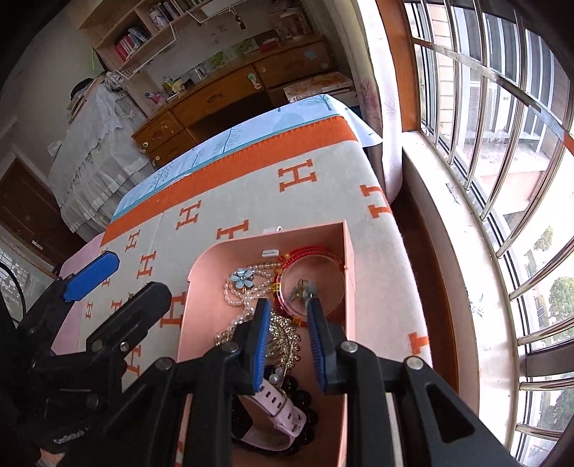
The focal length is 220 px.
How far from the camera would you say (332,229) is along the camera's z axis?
5.85 inches

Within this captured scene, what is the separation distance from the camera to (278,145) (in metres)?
0.309

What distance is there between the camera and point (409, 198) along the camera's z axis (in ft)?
2.636

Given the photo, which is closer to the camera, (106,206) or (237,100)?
(237,100)

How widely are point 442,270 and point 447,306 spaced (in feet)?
0.398

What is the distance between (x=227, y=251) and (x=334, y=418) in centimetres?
15.8

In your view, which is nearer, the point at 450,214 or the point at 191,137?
the point at 450,214

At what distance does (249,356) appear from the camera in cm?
7.4

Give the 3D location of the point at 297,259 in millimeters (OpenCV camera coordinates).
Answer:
(8, 9, 175)

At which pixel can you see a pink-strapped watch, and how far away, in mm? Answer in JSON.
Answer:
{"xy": [280, 406], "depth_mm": 101}

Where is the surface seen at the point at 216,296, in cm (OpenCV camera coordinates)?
(-6.8, 4.7, 19.8)

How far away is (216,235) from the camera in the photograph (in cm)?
25.9

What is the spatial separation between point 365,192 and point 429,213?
56.3cm

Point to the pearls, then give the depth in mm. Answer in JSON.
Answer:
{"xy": [233, 298], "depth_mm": 199}

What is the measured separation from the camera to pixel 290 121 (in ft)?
1.116

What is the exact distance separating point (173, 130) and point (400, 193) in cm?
122.0

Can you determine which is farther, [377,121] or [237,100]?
[237,100]

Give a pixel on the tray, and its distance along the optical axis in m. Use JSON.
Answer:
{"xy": [201, 305], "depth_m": 0.177}

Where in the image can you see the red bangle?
(312, 252)

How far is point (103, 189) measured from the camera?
1.127 meters

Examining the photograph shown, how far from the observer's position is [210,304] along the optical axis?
187 mm
